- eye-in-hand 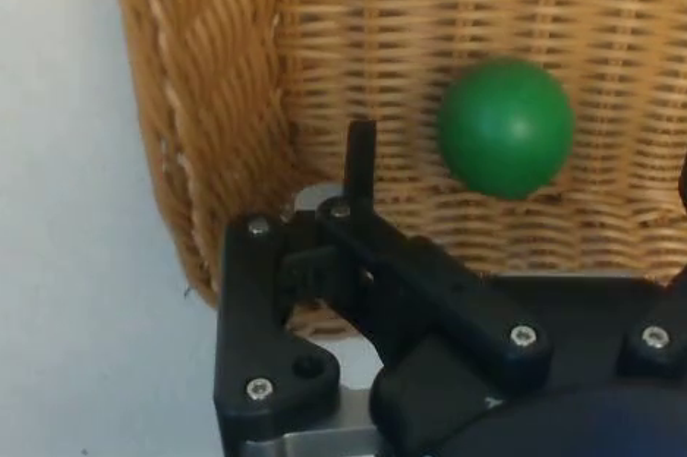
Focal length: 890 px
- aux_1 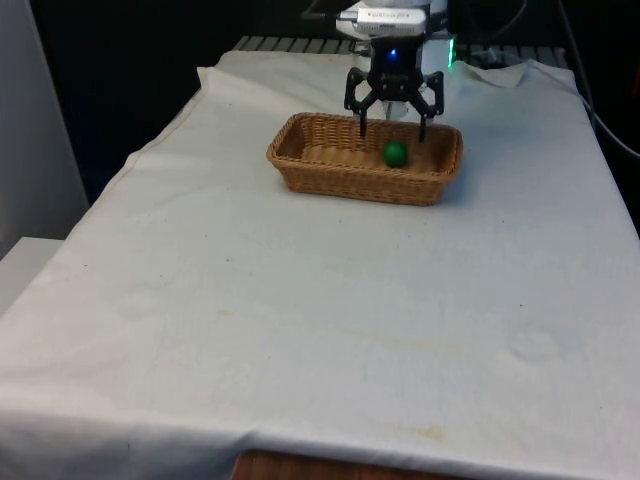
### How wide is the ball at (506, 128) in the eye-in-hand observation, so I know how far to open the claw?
About 0.043 metres

